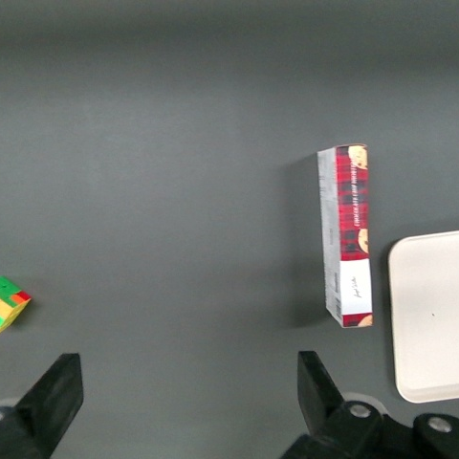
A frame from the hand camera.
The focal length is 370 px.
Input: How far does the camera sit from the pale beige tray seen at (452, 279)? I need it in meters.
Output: About 0.560 m
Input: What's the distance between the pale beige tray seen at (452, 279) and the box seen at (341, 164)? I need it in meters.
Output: About 0.278 m
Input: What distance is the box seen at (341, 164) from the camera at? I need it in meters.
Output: About 0.454 m
